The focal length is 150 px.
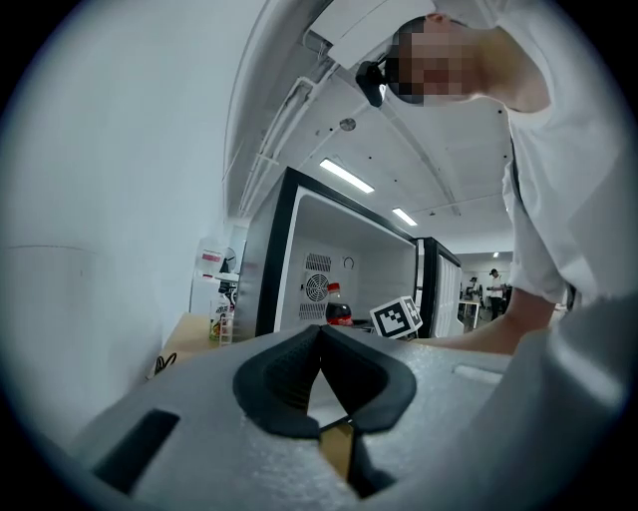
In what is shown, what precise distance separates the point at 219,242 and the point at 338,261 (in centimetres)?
154.6

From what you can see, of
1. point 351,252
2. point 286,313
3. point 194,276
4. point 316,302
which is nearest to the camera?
point 286,313

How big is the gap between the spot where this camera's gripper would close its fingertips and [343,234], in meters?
0.277

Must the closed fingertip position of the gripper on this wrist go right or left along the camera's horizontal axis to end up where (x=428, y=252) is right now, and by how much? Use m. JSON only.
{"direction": "right", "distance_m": 0.295}

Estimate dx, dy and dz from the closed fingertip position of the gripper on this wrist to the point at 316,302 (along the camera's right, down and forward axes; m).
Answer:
(-0.019, 0.102, 0.343)

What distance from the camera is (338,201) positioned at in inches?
9.24

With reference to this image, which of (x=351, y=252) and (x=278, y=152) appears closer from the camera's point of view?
(x=351, y=252)

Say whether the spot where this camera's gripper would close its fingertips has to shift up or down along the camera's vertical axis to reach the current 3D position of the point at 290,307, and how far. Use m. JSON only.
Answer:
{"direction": "down", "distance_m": 0.102}

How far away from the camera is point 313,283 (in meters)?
0.449

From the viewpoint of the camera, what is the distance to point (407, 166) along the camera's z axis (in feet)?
8.894

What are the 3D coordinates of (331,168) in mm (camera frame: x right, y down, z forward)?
(192, -1426, 2337)

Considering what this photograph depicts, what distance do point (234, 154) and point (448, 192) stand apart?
15.086ft

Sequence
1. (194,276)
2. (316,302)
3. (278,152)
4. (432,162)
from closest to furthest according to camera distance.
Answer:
1. (316,302)
2. (194,276)
3. (278,152)
4. (432,162)

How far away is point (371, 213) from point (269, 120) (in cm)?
280.0

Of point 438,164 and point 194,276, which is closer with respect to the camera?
point 194,276

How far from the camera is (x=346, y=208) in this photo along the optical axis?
245mm

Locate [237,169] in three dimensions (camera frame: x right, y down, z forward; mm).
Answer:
(-1836, -1870, 2869)

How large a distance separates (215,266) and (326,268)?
151.7 centimetres

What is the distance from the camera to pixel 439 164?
227.3cm

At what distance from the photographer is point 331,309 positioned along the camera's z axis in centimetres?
34.5

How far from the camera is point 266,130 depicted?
80.25 inches

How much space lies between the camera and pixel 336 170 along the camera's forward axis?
237.8 centimetres

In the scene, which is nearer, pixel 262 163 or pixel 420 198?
pixel 262 163

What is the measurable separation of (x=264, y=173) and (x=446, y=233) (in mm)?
5512

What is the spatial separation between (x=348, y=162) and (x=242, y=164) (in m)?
2.316

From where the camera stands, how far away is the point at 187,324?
21.73 inches

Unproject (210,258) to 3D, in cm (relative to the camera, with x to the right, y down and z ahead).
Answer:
(-117.4, 6.7, 141.4)
